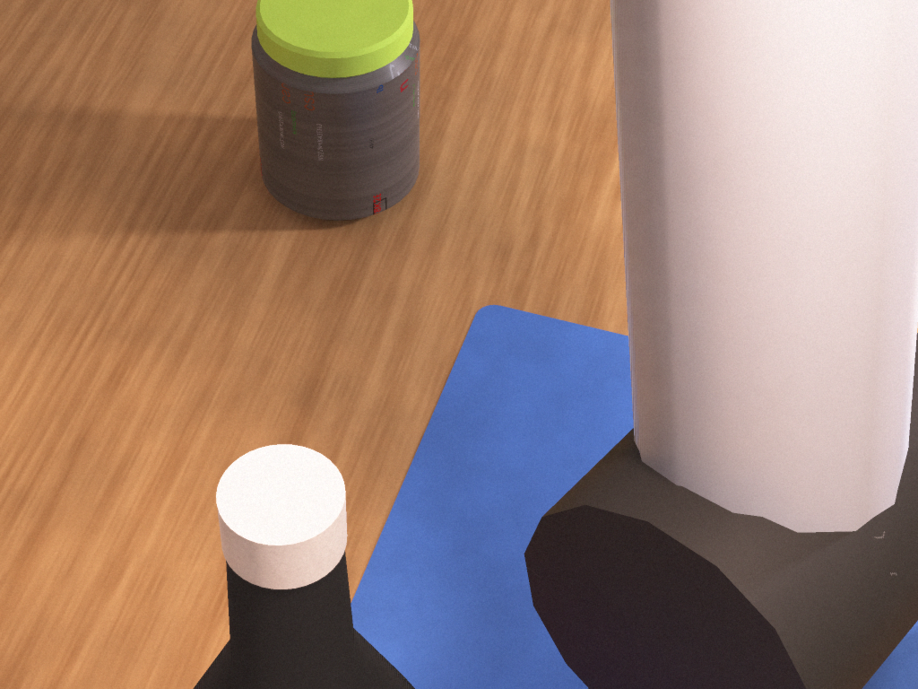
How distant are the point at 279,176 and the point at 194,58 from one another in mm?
133

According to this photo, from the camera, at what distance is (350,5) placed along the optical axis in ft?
2.942

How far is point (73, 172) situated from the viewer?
3.186ft

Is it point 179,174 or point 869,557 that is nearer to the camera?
point 869,557

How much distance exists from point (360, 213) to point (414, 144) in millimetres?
42

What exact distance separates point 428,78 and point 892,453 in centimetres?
55.0

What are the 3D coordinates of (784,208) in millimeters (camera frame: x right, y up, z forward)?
(76, 32, 449)

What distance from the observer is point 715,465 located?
0.511 metres

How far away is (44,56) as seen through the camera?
1034 mm

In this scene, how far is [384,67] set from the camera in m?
0.890

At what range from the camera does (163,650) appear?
0.777 meters

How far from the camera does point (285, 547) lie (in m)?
0.440

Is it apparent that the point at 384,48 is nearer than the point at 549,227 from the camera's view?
Yes

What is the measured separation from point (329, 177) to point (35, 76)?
0.201 metres

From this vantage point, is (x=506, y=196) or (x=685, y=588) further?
(x=506, y=196)

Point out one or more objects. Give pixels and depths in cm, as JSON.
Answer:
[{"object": "jar", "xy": [337, 104], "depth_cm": 88.9}]

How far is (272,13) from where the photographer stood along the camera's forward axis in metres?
0.892

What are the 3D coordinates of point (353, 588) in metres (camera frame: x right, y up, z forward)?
(-0.044, -0.101, 0.800)
